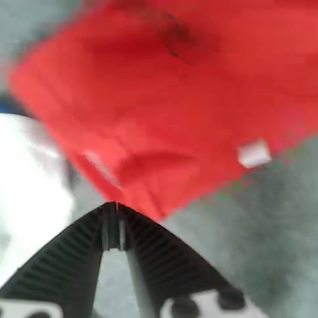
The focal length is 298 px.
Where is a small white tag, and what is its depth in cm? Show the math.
Pixel: (253, 154)
Opposite edges: (237, 159), (268, 149)
Span in the image = sqrt((268 - 237)^2 + (159 - 149)^2) = 33 px
Physical span ≈ 2.1 cm
Depth = focal length * physical span / span in the image = 298 * 2.1 / 33 = 19.0 cm
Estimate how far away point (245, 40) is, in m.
0.17
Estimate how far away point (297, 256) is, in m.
0.23
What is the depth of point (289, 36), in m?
0.17
